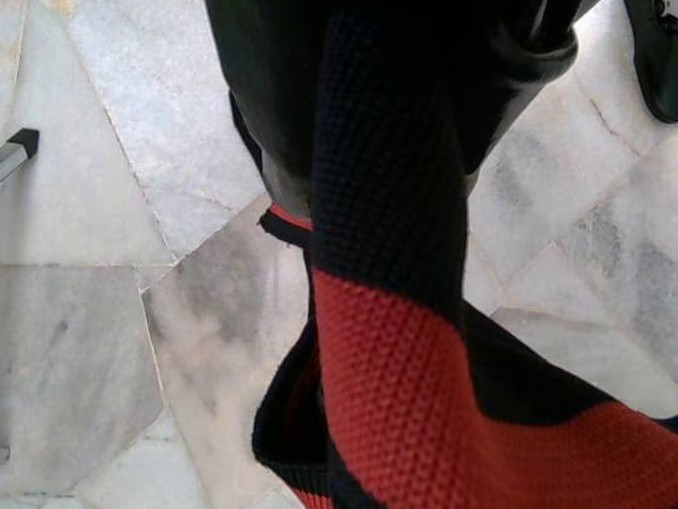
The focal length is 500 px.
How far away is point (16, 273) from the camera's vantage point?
66.5cm

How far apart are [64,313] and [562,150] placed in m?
0.658

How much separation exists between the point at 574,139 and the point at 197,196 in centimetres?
46.4

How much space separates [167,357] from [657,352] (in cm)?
64.6

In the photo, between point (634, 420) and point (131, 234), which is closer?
point (634, 420)

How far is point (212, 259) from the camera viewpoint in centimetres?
64.1

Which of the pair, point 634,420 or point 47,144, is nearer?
point 634,420

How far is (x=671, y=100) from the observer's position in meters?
0.535

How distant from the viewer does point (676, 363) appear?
65.2cm

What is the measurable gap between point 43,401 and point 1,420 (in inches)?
2.59

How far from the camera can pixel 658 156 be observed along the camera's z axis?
22.94 inches

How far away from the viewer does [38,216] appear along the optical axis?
0.648 metres

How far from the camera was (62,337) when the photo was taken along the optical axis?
685 mm

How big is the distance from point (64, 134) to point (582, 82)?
2.033 ft

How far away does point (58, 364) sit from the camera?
27.33 inches

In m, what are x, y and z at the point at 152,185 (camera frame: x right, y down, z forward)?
(-0.236, -0.088, 0.643)

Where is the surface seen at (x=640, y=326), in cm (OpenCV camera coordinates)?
(39.3, 9.4, 63.8)

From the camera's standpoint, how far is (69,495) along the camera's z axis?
0.722 metres

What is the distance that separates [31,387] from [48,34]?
0.459 m

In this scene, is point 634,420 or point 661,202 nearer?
point 634,420

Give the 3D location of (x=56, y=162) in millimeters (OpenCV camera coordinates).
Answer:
(-352, -115, 634)
